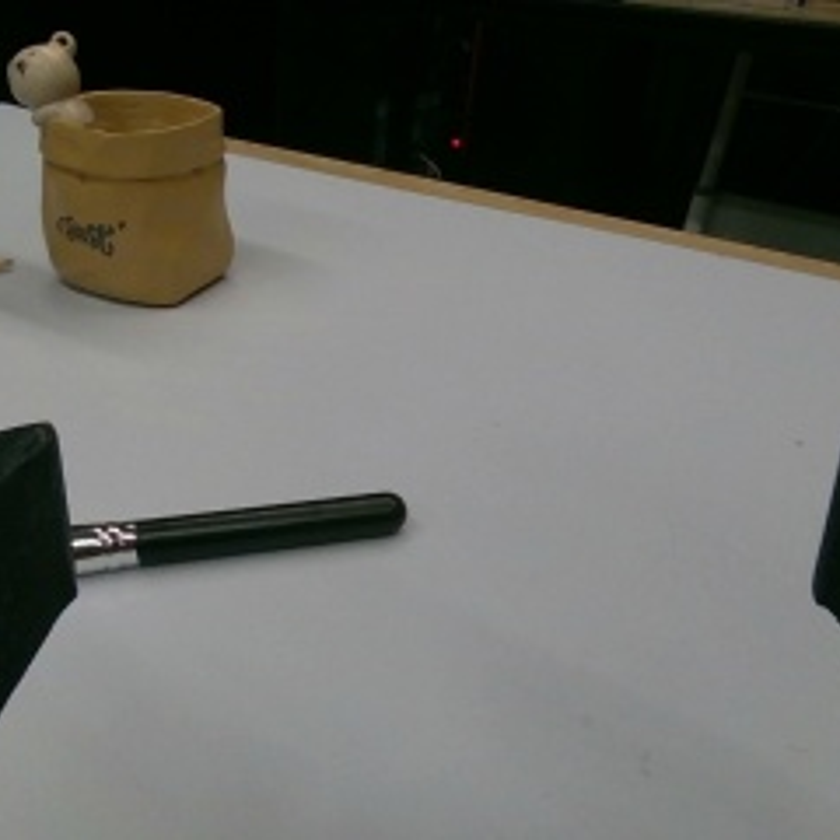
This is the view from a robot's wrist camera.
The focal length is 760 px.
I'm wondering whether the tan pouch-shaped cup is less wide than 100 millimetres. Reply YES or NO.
YES

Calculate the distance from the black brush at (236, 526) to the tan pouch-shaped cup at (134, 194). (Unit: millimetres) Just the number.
170

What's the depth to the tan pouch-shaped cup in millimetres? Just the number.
310

